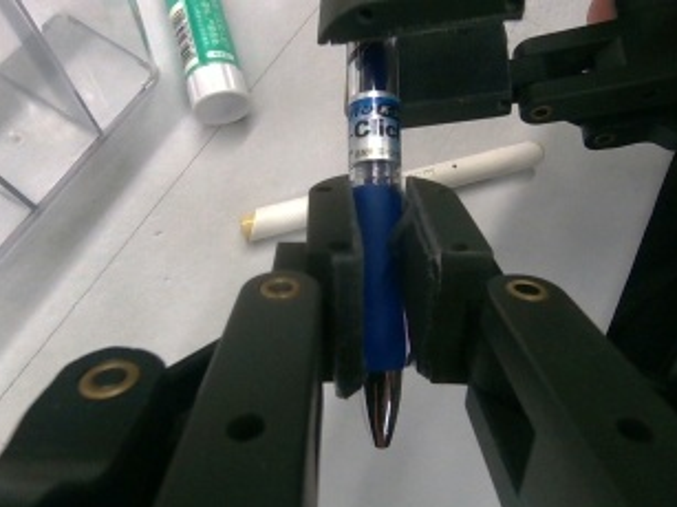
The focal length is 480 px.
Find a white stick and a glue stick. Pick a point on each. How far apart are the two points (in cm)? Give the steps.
White stick: at (281, 217), depth ≈ 19.8 cm
Glue stick: at (219, 93), depth ≈ 19.5 cm
Gap in the image plane ≈ 5.6 cm
Depth gap = 19.8 - 19.5 = 0.3 cm
Straight-line distance = √(gap in the image plane² + depth gap²) = √(5.6² + 0.3²) = 5.6 cm
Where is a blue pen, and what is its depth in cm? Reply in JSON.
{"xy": [373, 157], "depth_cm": 11.7}
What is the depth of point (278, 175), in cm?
21.5
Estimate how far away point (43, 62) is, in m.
0.160
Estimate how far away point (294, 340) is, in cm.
6.8
